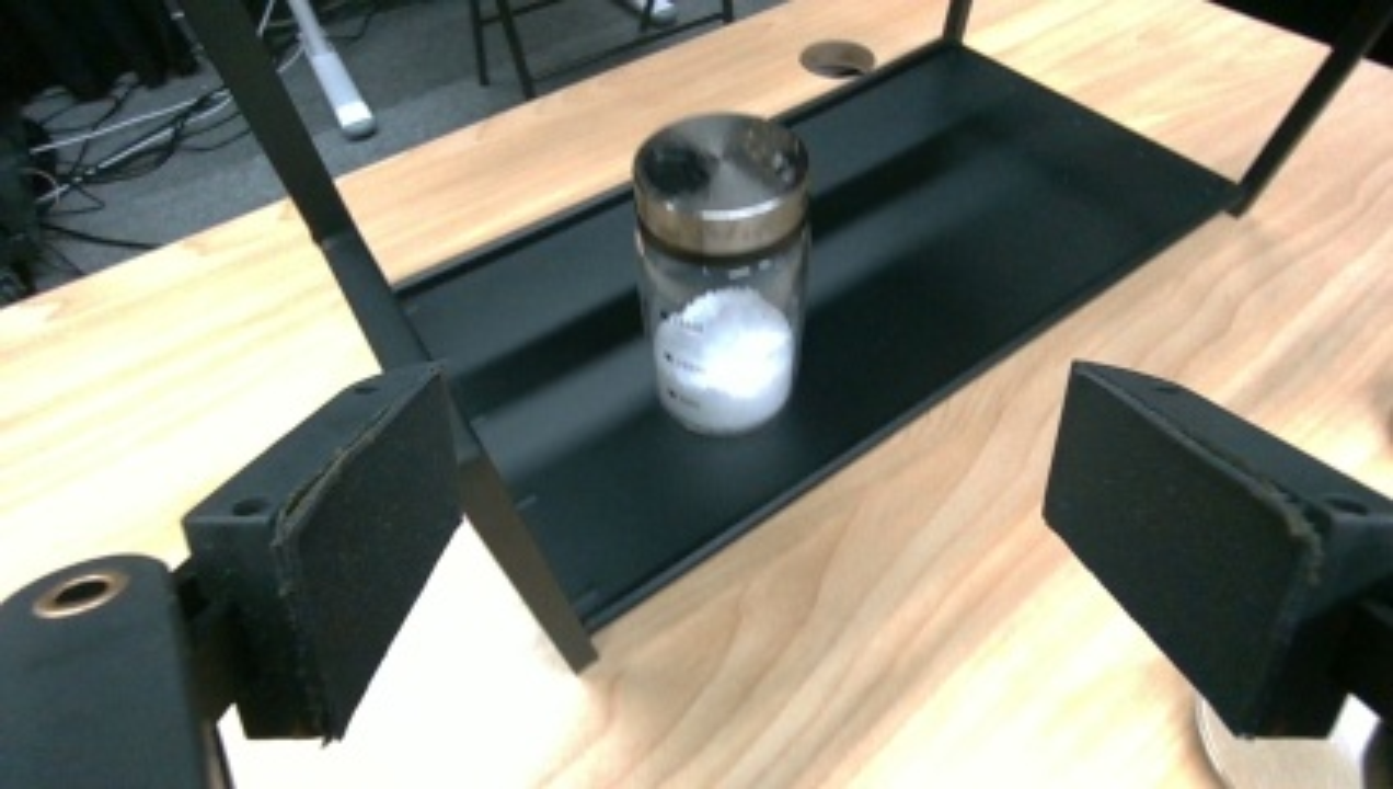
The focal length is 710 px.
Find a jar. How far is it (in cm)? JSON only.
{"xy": [724, 162], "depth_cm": 22.7}
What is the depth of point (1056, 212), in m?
0.354
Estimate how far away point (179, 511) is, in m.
0.271
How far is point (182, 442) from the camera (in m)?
0.291
